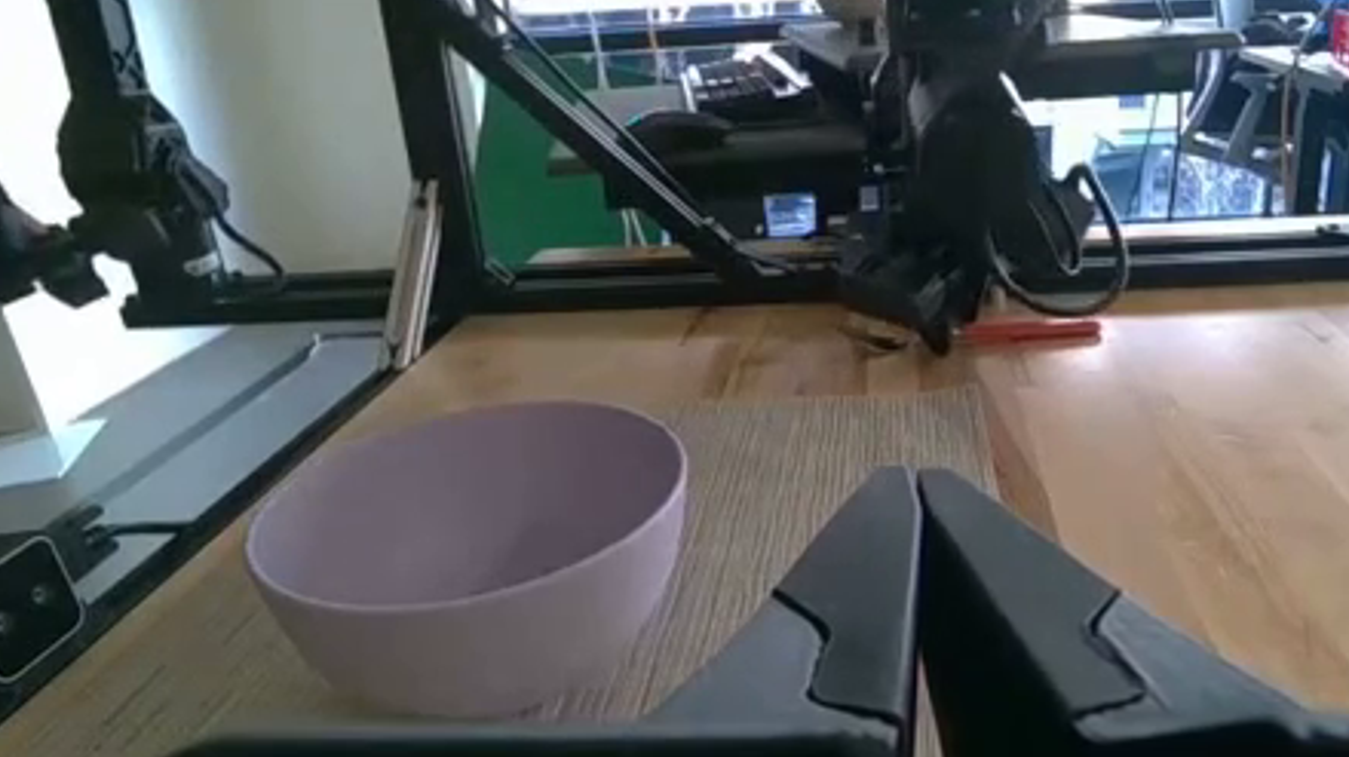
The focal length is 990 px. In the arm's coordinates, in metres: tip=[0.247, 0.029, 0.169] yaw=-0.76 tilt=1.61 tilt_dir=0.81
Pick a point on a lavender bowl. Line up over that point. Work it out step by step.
Lavender bowl: at (461, 547)
Spot straight below the gripper: below the image
Gap right in the image ≈ -0.175 m
Gap up in the image ≈ 0.270 m
Image right, in the arm's axes = (cos(yaw), sin(yaw)) = (cos(-0.76), sin(-0.76)) = (0.725, -0.689)
Image up, in the arm's axes = (-sin(yaw), cos(yaw)) = (0.689, 0.725)
Move = gap right × image right + gap up × image up = -0.175 × (0.725, -0.689) + 0.270 × (0.689, 0.725) = (0.059, 0.316) m
New position = tip + move = (0.247, 0.029) + (0.059, 0.316) = (0.306, 0.345) m
Length of the move = √(0.059² + 0.316²) = 0.321 m
Lined up to begin with (within 0.02 m)? 0.321 ≥ 0.02, so no
